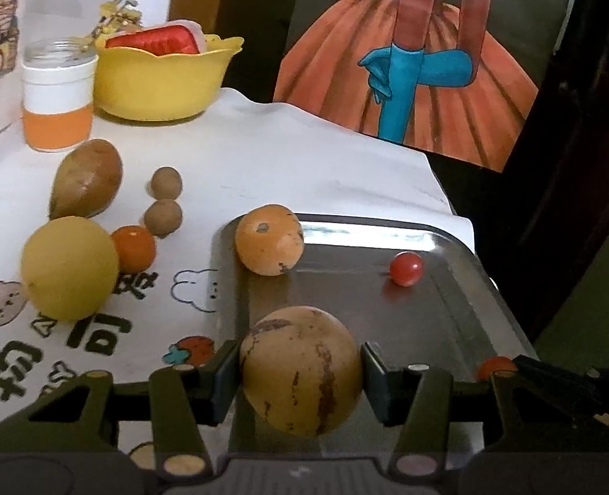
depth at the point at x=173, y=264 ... 26 centimeters.
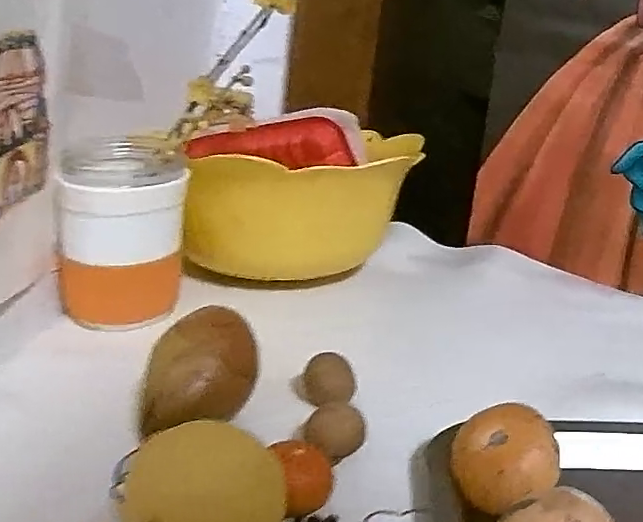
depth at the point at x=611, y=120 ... 83 centimeters.
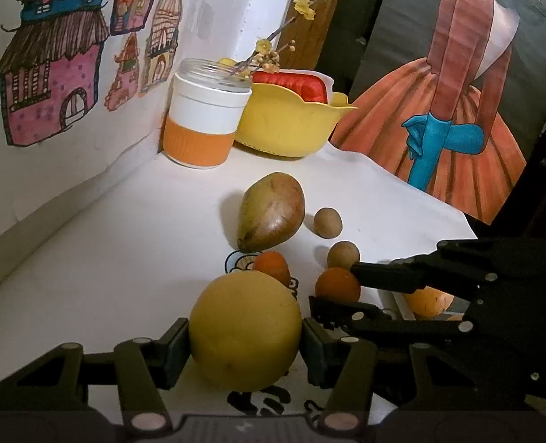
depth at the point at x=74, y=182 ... 19 centimeters.
